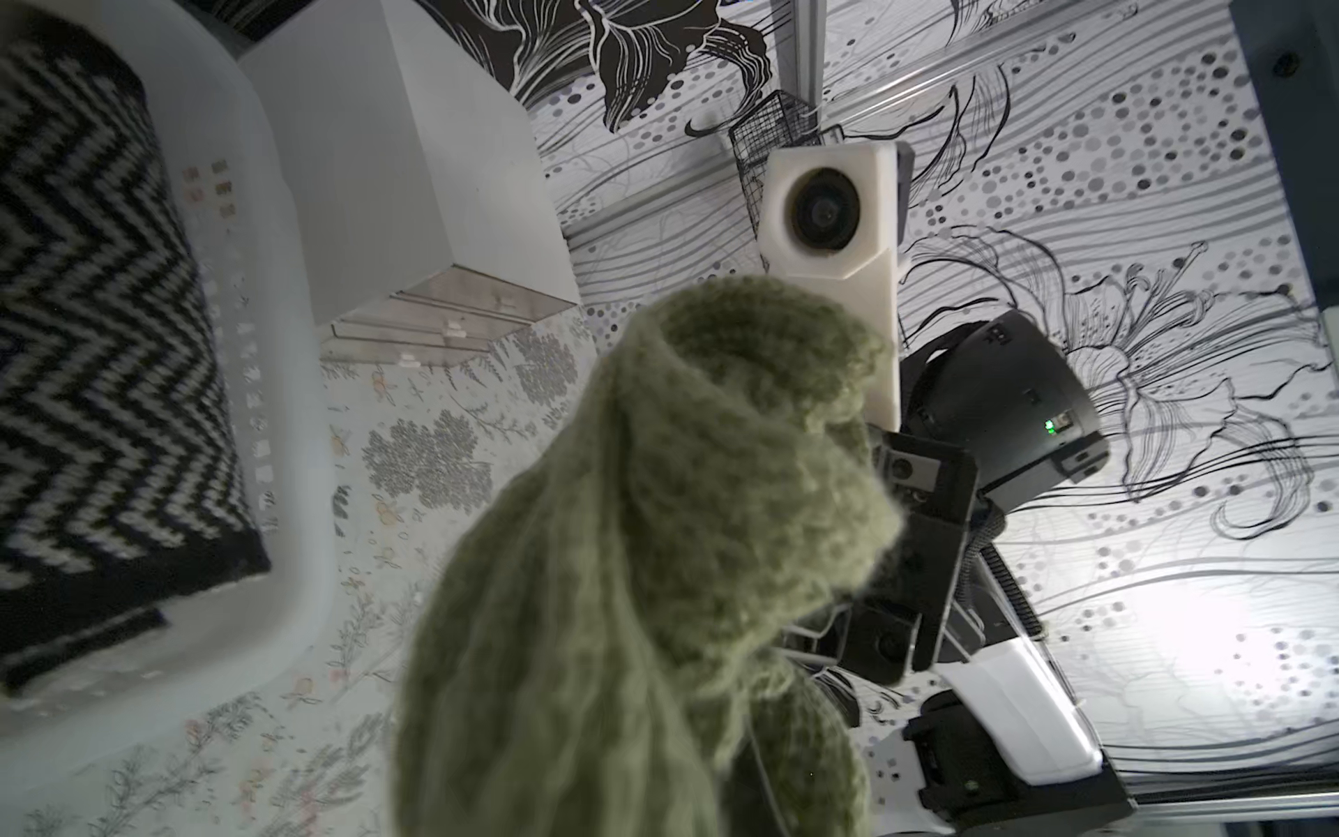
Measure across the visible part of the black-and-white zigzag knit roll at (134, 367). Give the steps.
True size ≈ 20.4 cm
Edge pixels: (134, 75), (134, 633)
Size in pixels = 633 - 75 = 558 px
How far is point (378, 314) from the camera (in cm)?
30.6
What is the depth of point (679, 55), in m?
0.517
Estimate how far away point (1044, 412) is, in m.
0.183
